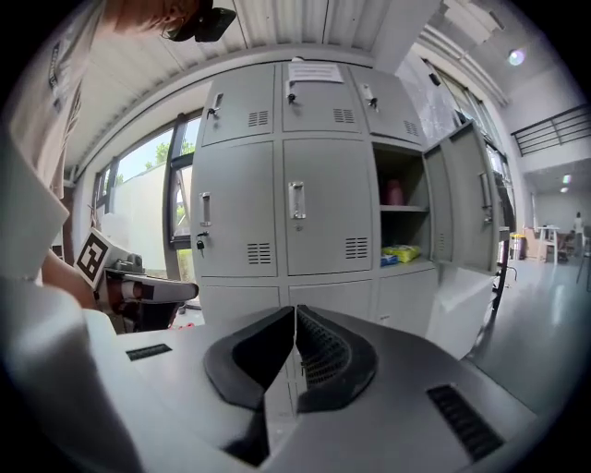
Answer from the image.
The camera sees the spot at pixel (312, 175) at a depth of 40.1 centimeters.
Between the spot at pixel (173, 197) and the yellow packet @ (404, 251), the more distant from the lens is the spot at pixel (173, 197).
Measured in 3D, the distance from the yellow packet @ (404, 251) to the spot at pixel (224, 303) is 66.0 centimeters.
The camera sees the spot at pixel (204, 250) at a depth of 42.2 centimeters.
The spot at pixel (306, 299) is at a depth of 40.3 centimeters.
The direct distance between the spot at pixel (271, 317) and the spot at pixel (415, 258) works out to 62.6 centimeters.
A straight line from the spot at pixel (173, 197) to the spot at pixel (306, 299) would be 156.8 centimeters long.
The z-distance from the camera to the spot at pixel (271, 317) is 9.0 centimeters.
